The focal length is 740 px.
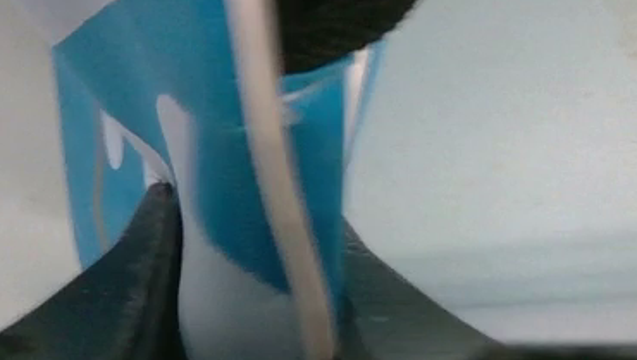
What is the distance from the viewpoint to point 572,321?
0.754ft

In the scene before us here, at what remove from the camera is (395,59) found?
0.796 feet

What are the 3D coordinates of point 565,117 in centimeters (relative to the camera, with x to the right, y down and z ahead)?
(7.4, -1.9, 22.9)

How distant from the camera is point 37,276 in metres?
0.364

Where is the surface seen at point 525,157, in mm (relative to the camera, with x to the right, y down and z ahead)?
(65, -8, 239)

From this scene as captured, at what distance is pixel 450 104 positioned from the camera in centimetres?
24.2

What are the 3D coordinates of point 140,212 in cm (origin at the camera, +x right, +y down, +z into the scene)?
(-3.0, 0.5, 12.4)

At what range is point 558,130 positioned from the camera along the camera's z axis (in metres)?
0.232

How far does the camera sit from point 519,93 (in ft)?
0.760

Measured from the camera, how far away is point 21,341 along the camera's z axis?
2.88 inches

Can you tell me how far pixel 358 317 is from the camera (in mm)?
89

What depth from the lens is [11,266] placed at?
37.0 centimetres
